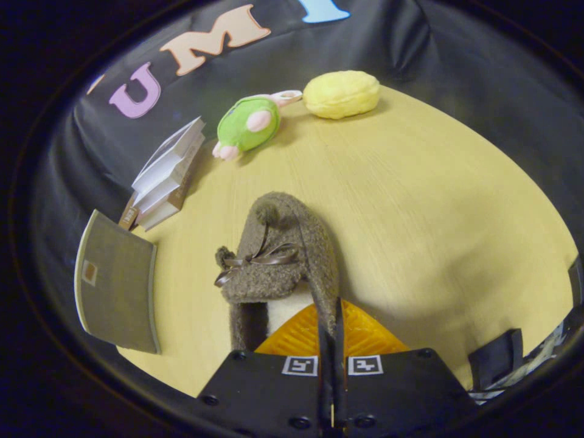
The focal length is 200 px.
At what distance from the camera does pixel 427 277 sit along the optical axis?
0.149 meters

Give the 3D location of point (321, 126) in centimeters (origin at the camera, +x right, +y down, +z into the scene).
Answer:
(5.1, -22.0, 36.8)

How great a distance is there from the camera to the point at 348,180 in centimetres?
25.6

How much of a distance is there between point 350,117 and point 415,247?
0.329m

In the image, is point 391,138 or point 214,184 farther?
point 214,184

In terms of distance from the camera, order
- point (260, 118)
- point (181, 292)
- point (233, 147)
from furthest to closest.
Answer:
point (233, 147), point (260, 118), point (181, 292)

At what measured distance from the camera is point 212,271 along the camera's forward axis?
0.263 metres

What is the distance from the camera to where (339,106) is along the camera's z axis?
319 mm

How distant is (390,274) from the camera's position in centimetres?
16.7

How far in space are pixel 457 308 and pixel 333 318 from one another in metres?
0.124

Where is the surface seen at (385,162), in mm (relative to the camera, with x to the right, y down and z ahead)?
(127, -93, 248)

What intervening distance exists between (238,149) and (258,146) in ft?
0.195

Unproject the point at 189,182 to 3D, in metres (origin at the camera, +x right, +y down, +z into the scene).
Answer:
(-0.267, -0.107, 0.457)

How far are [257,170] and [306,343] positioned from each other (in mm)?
329

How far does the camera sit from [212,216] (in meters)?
0.332

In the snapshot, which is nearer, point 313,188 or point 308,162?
point 313,188

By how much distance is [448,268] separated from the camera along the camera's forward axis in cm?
14.3

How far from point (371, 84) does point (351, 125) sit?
0.378ft

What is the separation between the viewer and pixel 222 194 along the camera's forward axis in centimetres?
35.6

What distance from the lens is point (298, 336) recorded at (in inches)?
3.83

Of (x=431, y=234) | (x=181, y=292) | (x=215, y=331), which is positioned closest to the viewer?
(x=431, y=234)

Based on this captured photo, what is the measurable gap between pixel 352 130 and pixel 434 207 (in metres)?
0.226
